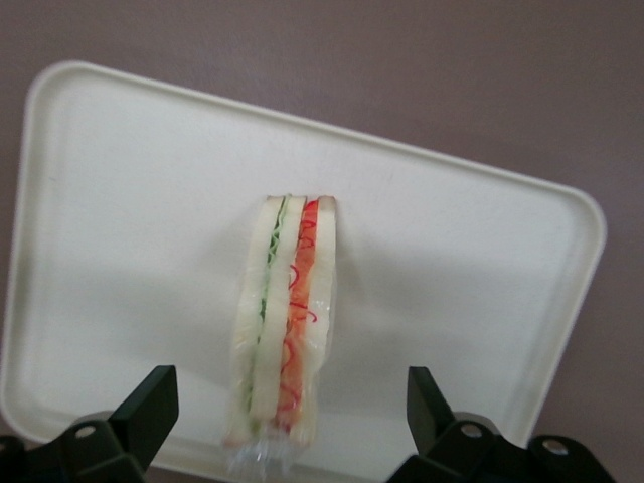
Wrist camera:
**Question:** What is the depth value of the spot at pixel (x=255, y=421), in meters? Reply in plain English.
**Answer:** The spot at pixel (x=255, y=421) sits 0.177 m from the camera.

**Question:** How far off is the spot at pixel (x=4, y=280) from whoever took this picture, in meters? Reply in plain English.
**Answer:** The distance from the camera to the spot at pixel (x=4, y=280) is 0.272 m.

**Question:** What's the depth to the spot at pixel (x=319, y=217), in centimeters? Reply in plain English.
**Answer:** The spot at pixel (x=319, y=217) lies at roughly 24.5 cm from the camera.

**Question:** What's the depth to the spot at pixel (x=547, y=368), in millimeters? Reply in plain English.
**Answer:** Seen from the camera, the spot at pixel (x=547, y=368) lies at a depth of 277 mm.

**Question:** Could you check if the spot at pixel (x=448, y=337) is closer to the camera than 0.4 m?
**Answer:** yes

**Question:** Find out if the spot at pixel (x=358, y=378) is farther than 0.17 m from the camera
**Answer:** yes

